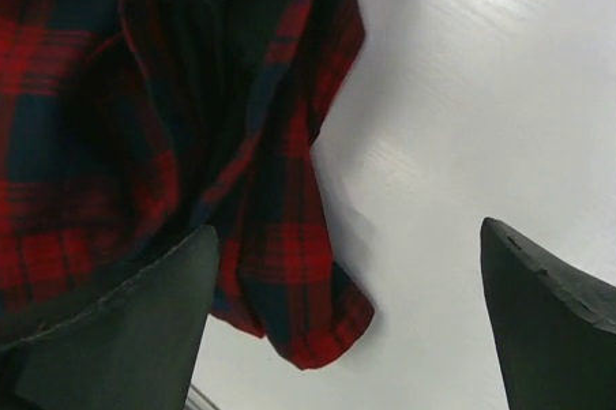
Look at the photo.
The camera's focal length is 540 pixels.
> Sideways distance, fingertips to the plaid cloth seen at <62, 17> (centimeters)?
16.3 left
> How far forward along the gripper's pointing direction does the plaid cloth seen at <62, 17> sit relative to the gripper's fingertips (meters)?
0.173
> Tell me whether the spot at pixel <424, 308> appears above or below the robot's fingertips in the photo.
below
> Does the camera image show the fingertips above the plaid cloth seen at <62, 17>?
no
